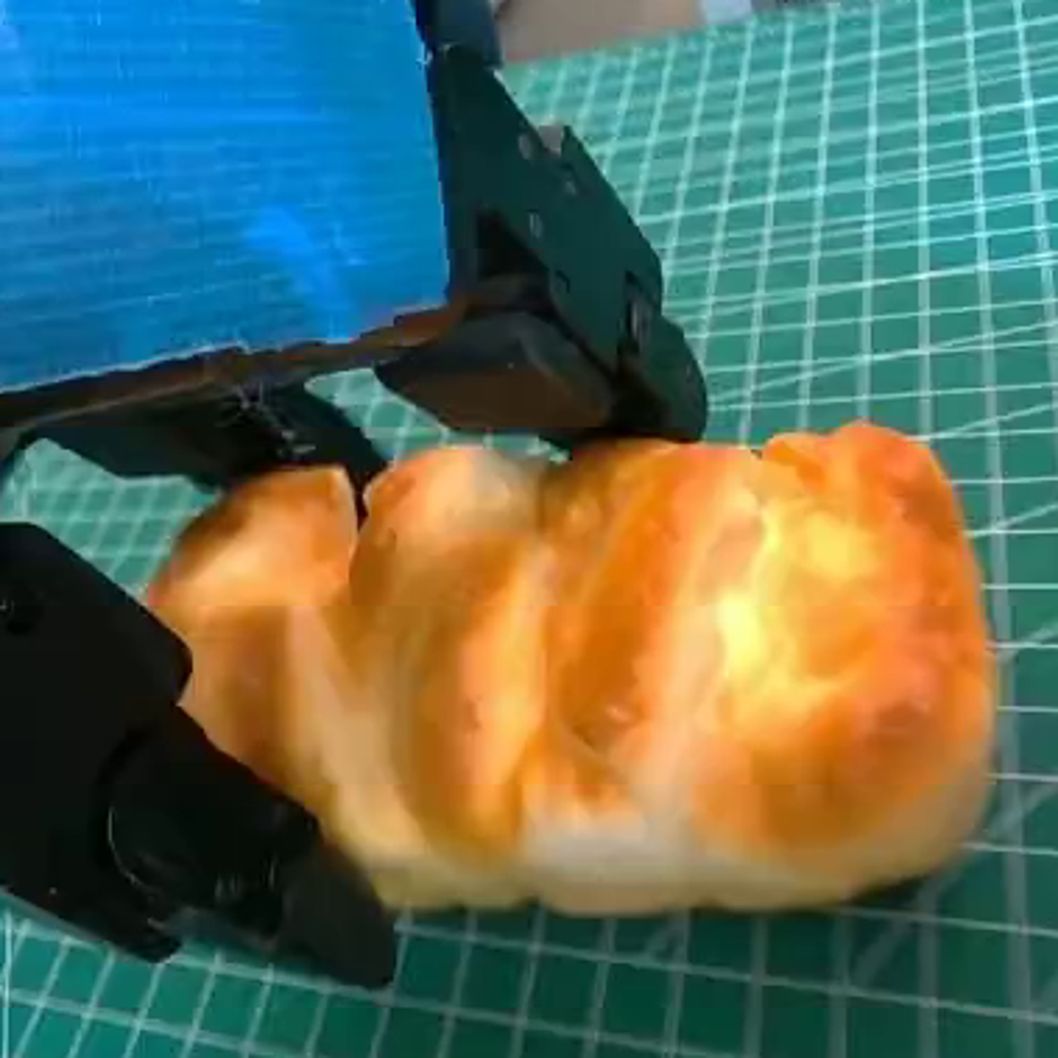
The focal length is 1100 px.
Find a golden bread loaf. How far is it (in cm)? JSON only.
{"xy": [640, 676], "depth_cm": 11.6}
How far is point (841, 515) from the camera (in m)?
0.122
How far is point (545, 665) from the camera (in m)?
0.123
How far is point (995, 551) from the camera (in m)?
0.158
